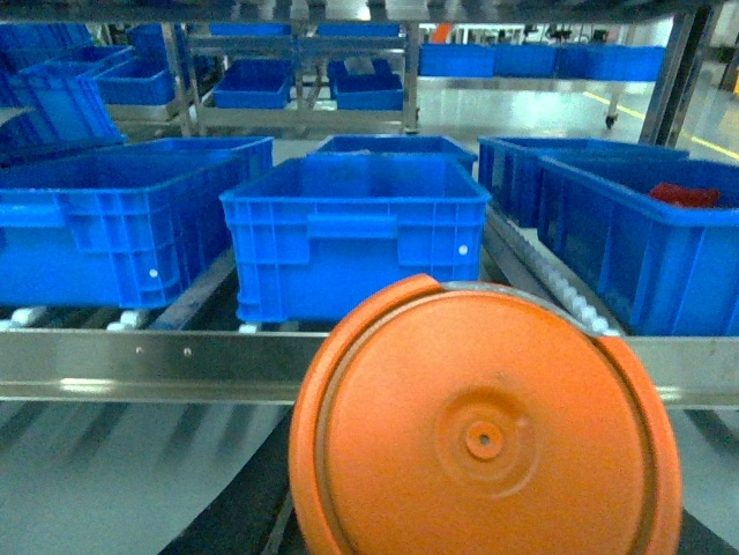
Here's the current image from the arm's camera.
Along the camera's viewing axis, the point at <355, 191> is 935 mm out.
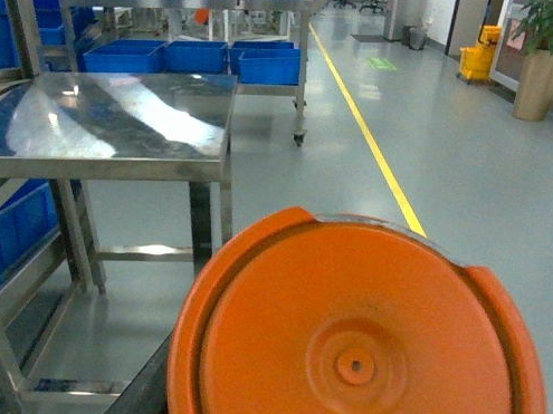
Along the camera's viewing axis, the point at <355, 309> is 68 mm out.
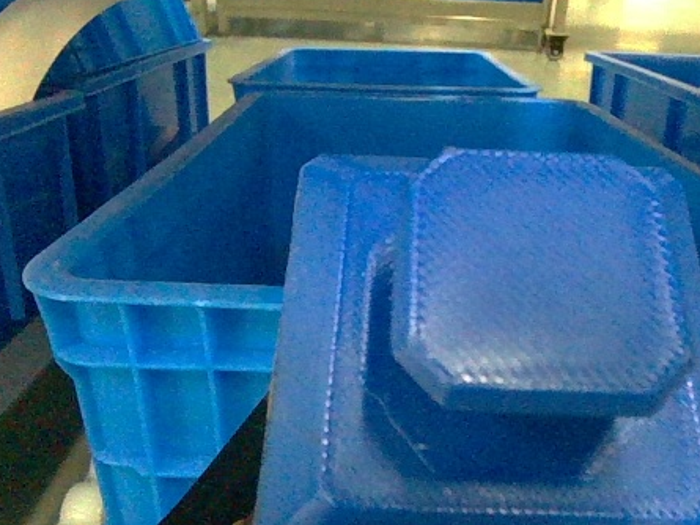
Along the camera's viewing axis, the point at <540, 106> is 598 mm out.
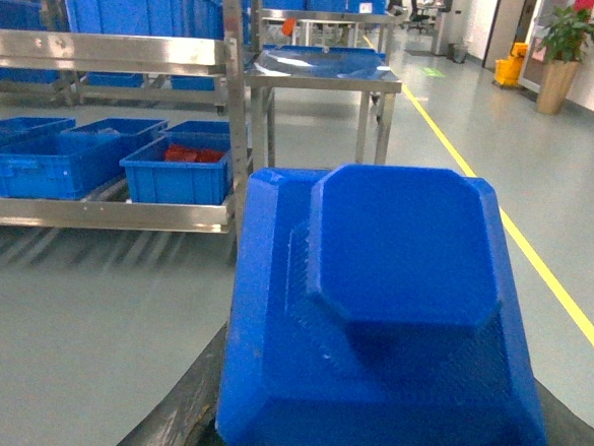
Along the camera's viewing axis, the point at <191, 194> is 1493 mm out.
